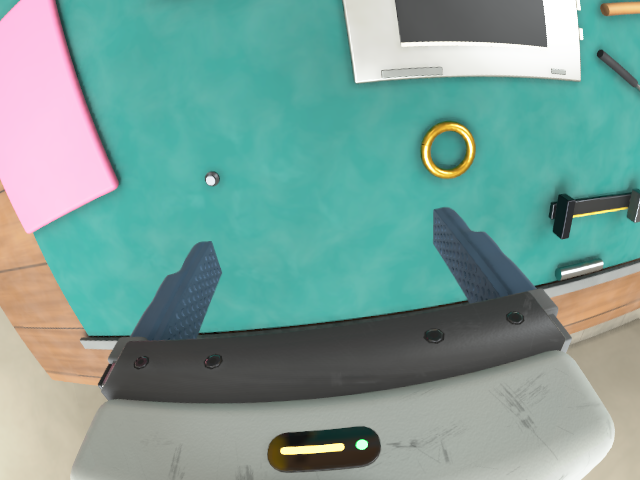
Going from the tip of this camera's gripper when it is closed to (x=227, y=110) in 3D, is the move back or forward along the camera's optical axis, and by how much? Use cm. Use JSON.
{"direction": "forward", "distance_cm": 13.3}

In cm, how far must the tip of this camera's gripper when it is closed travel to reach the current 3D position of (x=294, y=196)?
18.5

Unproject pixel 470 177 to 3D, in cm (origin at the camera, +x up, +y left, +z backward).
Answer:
(6.8, -16.3, -33.1)

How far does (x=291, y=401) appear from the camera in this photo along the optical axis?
60 mm

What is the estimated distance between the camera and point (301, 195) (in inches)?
13.39

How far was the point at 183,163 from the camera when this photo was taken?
32.0 centimetres

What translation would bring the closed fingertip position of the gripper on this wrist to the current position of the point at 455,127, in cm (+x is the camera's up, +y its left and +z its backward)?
(11.1, -13.1, -13.1)

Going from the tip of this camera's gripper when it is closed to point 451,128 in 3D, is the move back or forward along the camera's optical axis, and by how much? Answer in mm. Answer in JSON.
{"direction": "forward", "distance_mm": 132}

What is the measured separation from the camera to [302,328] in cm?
42.1

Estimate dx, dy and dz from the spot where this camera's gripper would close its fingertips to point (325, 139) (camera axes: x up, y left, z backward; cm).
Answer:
(9.8, -0.4, -14.9)

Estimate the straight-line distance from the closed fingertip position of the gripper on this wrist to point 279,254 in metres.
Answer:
0.215

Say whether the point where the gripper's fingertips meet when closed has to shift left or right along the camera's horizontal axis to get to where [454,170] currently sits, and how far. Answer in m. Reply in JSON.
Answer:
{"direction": "right", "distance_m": 0.136}

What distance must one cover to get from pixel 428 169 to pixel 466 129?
0.189ft

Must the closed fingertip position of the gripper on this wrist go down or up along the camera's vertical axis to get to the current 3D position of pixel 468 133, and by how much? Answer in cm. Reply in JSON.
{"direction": "up", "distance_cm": 10.7}

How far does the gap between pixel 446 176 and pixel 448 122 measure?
0.183ft

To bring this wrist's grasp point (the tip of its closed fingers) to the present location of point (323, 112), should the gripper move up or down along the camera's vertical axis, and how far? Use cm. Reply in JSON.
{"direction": "up", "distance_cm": 12.2}

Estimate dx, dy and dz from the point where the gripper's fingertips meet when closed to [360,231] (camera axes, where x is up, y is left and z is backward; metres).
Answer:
(0.010, -0.042, -0.197)

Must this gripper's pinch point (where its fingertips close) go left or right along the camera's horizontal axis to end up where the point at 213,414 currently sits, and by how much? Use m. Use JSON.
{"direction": "left", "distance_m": 0.023}

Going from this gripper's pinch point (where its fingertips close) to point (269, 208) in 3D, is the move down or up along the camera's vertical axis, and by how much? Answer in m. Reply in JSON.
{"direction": "up", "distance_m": 0.034}

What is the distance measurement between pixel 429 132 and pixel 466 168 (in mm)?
56
